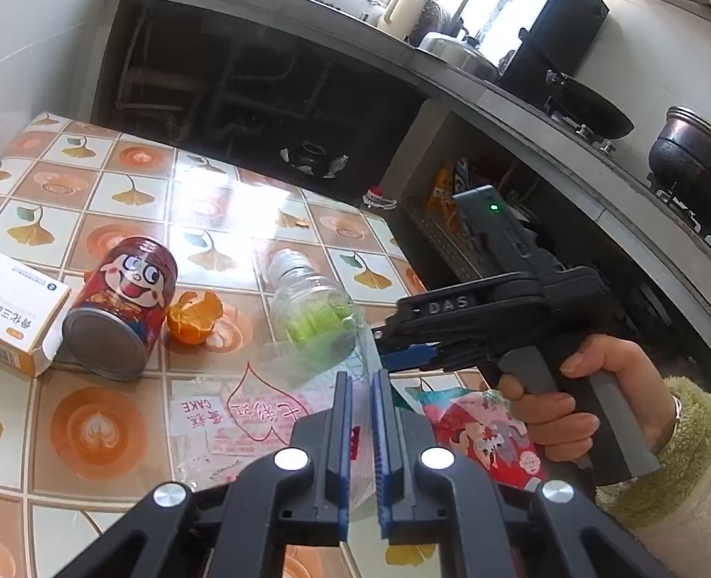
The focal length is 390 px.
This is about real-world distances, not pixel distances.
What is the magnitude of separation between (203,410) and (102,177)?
0.344 metres

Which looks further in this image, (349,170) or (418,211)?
(349,170)

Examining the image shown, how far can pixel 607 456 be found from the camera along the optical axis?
172 mm

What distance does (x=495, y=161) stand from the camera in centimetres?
122.8

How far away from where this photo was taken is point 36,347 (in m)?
0.185

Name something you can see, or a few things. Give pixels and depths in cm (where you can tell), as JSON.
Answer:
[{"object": "bottle", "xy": [315, 309]}, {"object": "peel", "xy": [195, 316], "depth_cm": 28.7}, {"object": "dark pot", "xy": [705, 165]}, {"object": "clear plastic bag", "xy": [242, 422]}, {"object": "can", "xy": [123, 309], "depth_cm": 21.0}]

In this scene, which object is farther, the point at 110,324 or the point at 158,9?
the point at 158,9

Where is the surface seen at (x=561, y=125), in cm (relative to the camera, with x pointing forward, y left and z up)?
(69.4, -44.1, 35.2)

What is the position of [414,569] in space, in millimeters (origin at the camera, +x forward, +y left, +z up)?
(222, -42, -200)

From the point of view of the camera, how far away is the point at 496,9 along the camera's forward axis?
1529mm

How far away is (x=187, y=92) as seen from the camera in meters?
1.315

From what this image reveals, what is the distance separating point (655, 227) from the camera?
1.715 ft

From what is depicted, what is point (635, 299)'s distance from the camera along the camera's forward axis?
88.4cm

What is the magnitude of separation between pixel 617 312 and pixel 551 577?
1.109 metres

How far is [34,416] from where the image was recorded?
177mm

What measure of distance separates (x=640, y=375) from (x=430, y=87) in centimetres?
114.9

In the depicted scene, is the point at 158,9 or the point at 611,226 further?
the point at 158,9

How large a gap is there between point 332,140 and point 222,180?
112.7 centimetres
